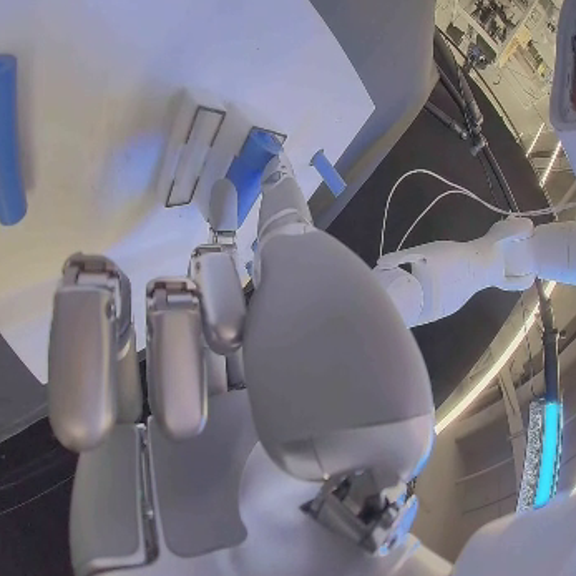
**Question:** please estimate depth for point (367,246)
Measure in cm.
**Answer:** Point (367,246) sits about 69.8 cm away.

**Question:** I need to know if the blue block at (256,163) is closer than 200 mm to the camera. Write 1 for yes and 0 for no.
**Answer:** 1

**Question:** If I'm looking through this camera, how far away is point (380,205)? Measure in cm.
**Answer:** 65.6 cm from the camera.

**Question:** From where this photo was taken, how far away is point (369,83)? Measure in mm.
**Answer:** Maybe 204 mm.

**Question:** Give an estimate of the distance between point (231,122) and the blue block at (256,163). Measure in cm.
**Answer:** Around 2.4 cm, point to point.

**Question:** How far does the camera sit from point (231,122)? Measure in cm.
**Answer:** 10.4 cm from the camera.

